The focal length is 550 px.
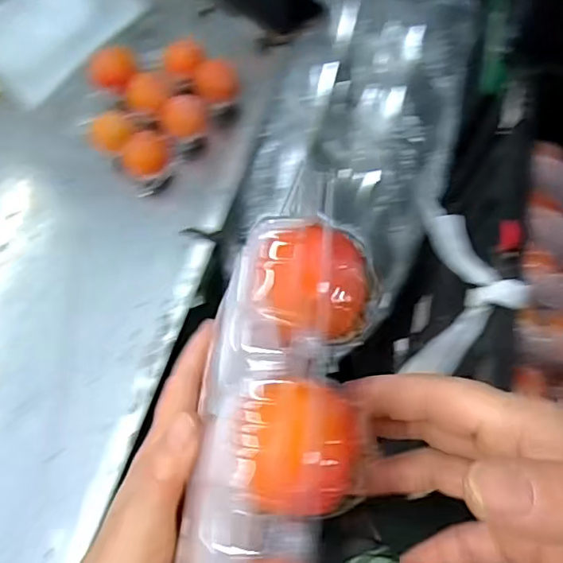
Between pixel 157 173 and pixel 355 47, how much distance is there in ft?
0.963

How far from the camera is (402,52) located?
674mm

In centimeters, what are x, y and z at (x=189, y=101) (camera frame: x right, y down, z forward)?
(-10.1, -19.8, 60.1)

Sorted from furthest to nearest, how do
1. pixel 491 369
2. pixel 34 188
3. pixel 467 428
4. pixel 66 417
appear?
pixel 34 188
pixel 66 417
pixel 491 369
pixel 467 428

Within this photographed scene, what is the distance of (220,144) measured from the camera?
24.35 inches

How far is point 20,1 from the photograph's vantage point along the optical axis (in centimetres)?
64.1

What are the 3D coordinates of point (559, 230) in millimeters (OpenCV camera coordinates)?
(258, -48, 506)

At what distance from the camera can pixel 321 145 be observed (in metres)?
0.646

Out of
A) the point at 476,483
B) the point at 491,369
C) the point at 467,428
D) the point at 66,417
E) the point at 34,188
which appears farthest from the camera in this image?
the point at 34,188

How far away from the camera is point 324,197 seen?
0.622m

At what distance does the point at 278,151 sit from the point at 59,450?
379 millimetres

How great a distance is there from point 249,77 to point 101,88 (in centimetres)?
16.8

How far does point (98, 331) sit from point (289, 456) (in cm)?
39.7

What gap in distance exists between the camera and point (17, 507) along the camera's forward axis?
47.2 cm

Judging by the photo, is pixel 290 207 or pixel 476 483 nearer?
pixel 476 483

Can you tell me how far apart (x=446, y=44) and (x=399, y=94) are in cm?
8.8

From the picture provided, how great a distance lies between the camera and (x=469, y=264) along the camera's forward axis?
1.325 feet

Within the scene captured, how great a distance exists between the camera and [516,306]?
1.296 ft

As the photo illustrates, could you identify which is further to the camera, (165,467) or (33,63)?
(33,63)

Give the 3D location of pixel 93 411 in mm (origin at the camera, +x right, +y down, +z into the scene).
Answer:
(-174, 120, 505)

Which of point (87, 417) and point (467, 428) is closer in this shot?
point (467, 428)

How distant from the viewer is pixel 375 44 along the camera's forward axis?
2.179 ft

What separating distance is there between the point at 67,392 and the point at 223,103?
348mm
